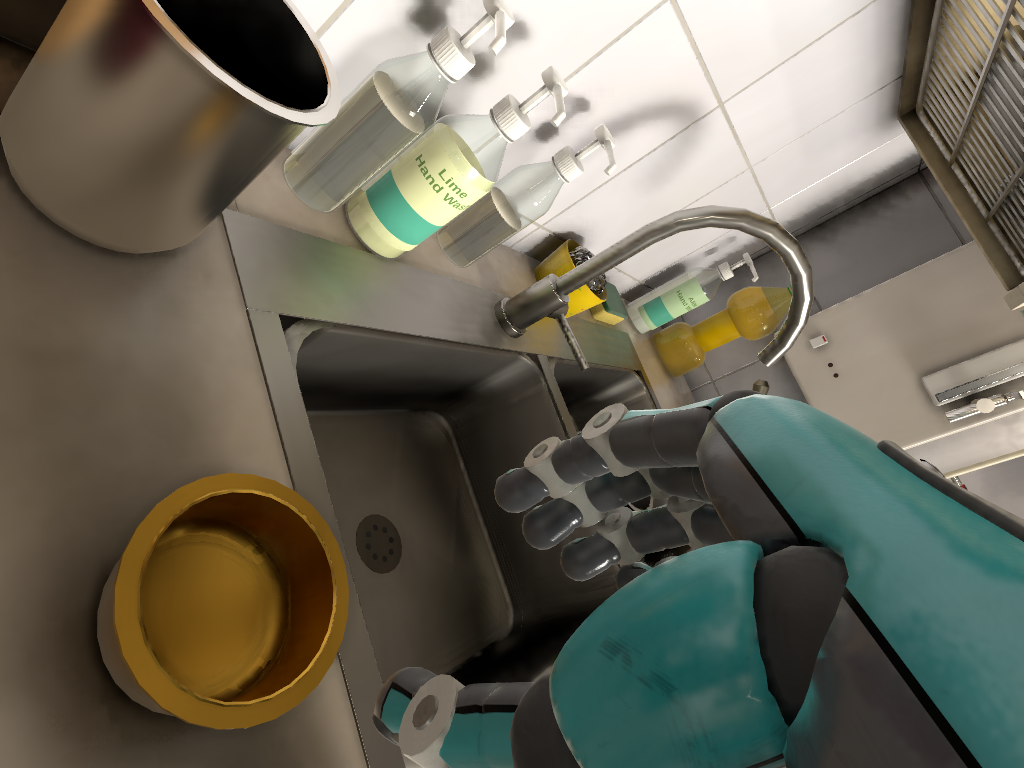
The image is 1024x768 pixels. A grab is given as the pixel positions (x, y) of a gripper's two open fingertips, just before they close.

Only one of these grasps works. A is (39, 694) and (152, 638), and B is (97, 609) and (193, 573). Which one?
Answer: A

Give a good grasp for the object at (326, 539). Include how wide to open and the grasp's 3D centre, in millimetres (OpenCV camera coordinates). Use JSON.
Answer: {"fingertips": [[168, 476], [192, 546]], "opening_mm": 34, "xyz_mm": [-153, 59, 266]}

